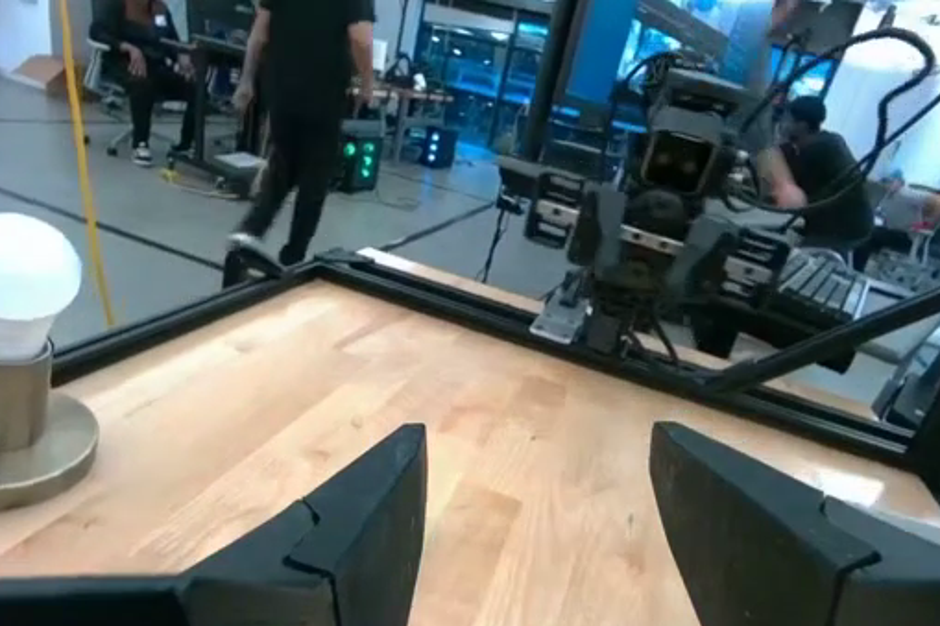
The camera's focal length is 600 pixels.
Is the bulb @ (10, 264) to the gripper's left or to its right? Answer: It's left for the bulb @ (10, 264).
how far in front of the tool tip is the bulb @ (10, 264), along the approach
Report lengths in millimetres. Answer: The bulb @ (10, 264) is 192 mm ahead.
